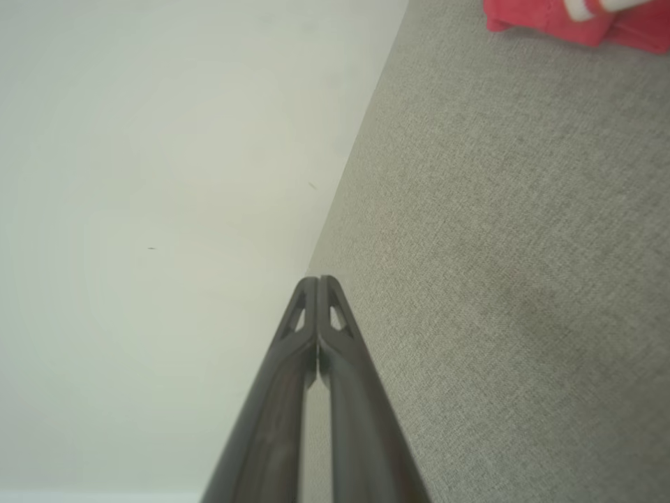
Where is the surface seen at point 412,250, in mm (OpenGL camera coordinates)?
(54, 1, -240)

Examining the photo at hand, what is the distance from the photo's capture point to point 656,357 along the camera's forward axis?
103 mm

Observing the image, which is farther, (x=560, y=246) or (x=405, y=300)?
(x=405, y=300)

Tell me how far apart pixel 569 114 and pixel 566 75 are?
0.072 feet

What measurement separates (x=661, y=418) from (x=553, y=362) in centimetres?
3.7

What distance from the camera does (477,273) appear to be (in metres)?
0.177

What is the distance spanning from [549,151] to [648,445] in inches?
4.72

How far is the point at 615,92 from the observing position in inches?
5.27

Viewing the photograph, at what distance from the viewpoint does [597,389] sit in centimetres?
11.5

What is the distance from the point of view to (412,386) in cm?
20.2

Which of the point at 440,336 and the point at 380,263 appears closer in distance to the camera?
the point at 440,336

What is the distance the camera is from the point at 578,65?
152mm

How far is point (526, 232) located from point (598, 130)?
0.047m

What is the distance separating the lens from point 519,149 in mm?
172

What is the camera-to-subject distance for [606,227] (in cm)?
12.5

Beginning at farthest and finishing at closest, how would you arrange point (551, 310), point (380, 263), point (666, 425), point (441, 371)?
point (380, 263)
point (441, 371)
point (551, 310)
point (666, 425)

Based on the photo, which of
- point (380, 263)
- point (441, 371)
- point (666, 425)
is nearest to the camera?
point (666, 425)

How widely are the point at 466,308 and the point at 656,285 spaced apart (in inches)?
3.21

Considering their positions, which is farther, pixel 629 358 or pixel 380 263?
pixel 380 263

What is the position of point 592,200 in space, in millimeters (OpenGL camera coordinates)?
(100, 20, -133)

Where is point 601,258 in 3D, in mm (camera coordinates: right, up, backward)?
(98, -3, -124)

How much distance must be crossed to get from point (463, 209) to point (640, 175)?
0.288 feet

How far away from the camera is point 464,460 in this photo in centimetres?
15.7
